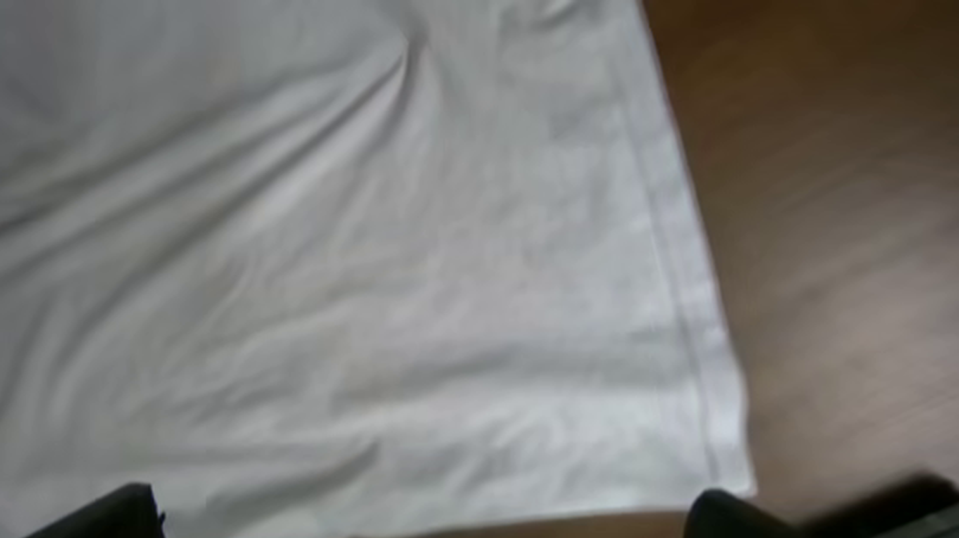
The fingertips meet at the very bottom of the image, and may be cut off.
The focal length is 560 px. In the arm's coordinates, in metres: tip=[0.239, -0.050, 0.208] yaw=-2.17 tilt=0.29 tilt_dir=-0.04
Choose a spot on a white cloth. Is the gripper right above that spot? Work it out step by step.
White cloth: at (295, 282)
Going straight down, the gripper lands at: (486, 300)
Error right in the picture ≈ -0.109 m
Error up in the picture ≈ 0.007 m
Picture right, in the arm's axes = (cos(yaw), sin(yaw)) = (cos(-2.17), sin(-2.17)) = (-0.564, -0.826)
Picture up, in the arm's axes = (-sin(yaw), cos(yaw)) = (0.826, -0.564)
Move = error right × picture right + error up × picture up = -0.109 × (-0.564, -0.826) + 0.007 × (0.826, -0.564) = (0.067, 0.086) m
New position = tip + move = (0.239, -0.050) + (0.067, 0.086) = (0.306, 0.036) m
Length of the move = √(0.067² + 0.086²) = 0.109 m
Lined up (within 0.02 m)? 0.109 ≥ 0.02, so no
